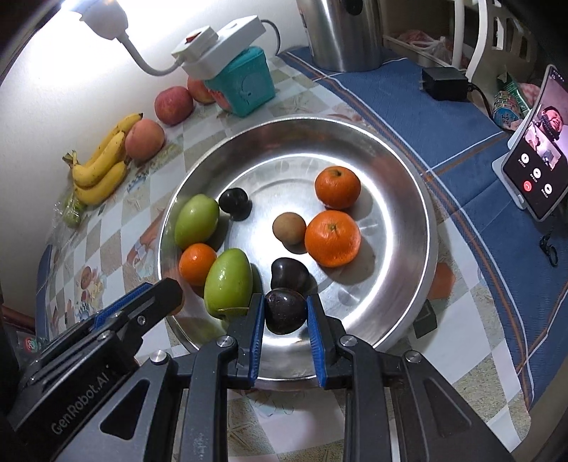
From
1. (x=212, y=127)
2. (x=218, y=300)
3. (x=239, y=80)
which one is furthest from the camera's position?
(x=212, y=127)

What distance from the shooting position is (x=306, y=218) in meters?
0.186

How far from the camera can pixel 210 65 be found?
16.9 cm

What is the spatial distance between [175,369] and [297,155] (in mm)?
205

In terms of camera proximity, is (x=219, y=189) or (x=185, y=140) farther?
(x=185, y=140)

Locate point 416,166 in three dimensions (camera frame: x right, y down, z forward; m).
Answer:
(0.130, -0.076, 0.173)

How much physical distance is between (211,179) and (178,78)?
0.307 metres

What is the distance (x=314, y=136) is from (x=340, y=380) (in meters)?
0.200

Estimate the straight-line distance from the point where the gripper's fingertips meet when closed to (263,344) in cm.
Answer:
5.1

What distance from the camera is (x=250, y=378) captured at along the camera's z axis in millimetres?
66

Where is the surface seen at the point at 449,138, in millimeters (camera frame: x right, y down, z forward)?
(190, -121, 172)

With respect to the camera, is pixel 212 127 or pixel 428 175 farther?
pixel 212 127

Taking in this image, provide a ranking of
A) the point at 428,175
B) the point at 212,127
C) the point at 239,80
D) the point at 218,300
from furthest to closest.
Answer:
the point at 212,127 > the point at 239,80 > the point at 428,175 > the point at 218,300

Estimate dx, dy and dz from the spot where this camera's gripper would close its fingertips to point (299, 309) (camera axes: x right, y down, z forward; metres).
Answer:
(0.008, -0.001, -0.013)

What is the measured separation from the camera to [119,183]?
0.306 m

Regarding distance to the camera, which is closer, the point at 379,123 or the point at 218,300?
the point at 218,300

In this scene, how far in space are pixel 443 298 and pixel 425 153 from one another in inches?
5.68

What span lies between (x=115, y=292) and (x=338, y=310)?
0.279 m

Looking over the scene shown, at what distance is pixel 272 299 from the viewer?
120 millimetres

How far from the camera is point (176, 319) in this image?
5.99 inches

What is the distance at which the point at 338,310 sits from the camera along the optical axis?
0.502 ft

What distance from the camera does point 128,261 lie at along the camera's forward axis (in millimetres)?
233

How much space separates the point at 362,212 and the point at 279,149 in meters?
0.107

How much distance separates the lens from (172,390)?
0.058m

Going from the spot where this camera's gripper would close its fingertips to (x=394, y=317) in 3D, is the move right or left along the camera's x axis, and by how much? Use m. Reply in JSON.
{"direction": "right", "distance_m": 0.069}

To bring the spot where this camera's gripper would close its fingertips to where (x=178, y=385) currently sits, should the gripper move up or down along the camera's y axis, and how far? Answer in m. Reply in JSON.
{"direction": "down", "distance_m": 0.017}

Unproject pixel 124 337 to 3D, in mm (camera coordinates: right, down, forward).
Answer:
(-64, 38, 65)
